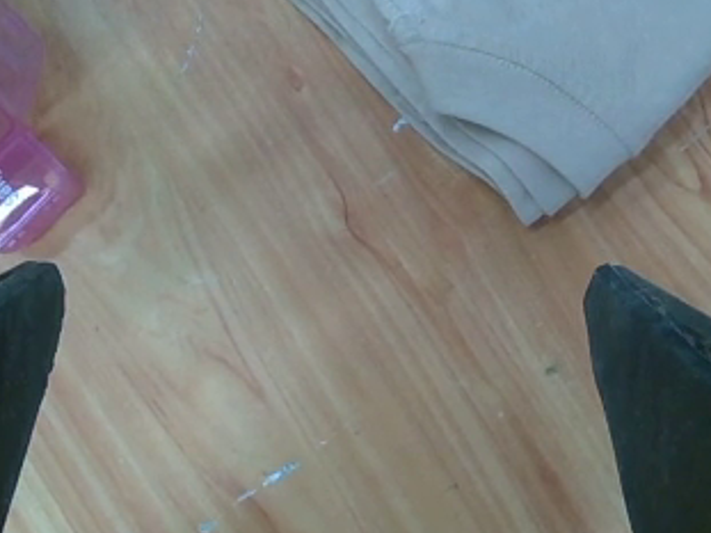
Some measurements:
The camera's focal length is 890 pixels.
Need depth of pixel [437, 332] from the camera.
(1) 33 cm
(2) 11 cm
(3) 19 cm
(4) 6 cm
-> (1) 33 cm
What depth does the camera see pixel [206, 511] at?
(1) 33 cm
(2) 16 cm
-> (1) 33 cm
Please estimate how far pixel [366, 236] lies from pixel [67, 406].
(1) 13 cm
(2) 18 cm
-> (1) 13 cm
